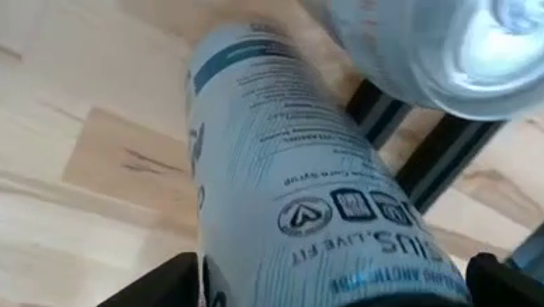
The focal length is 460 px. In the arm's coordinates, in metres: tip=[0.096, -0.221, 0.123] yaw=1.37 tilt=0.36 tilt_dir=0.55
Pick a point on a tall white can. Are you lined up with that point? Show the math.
Tall white can: pixel (301, 226)
Where the gripper would land: (337, 275)
Gap right in the picture ~ -0.010 m
Gap up in the picture ~ 0.021 m
Picture right, in the arm's axes = (cos(yaw), sin(yaw)) = (cos(1.37), sin(1.37)) = (0.199, 0.980)
Picture up, in the arm's axes = (-sin(yaw), cos(yaw)) = (-0.980, 0.199)
Move = gap right * picture right + gap up * picture up = -0.010 * (0.199, 0.980) + 0.021 * (-0.980, 0.199) = (-0.023, -0.006) m
Goal = tip + move = (0.096, -0.221) + (-0.023, -0.006) = (0.073, -0.227) m
Length of the move = sqrt((-0.023)**2 + (-0.006)**2) = 0.024 m
Lined up (within 0.02 m)? 0.024 >= 0.02, so no
